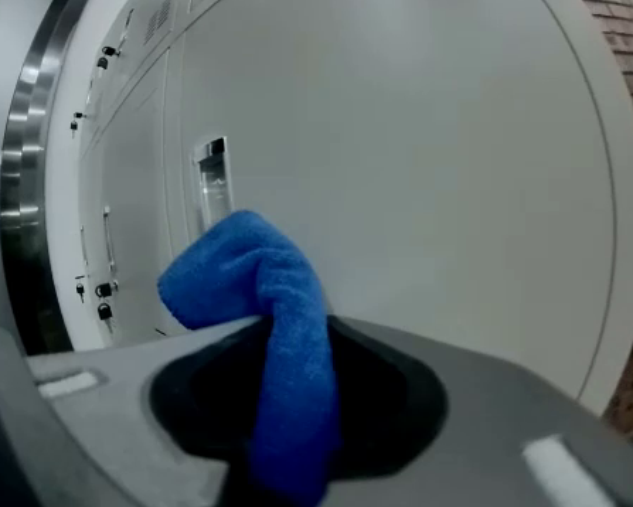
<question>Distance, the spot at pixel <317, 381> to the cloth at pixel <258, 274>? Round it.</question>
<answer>About 6 cm</answer>
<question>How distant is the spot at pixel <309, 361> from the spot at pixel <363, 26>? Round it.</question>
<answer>About 17 cm</answer>
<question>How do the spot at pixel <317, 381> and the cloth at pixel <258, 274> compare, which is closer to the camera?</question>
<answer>The spot at pixel <317, 381></answer>
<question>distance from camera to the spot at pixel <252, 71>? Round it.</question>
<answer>About 11 cm</answer>
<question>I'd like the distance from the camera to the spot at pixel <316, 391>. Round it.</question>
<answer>About 9 cm</answer>
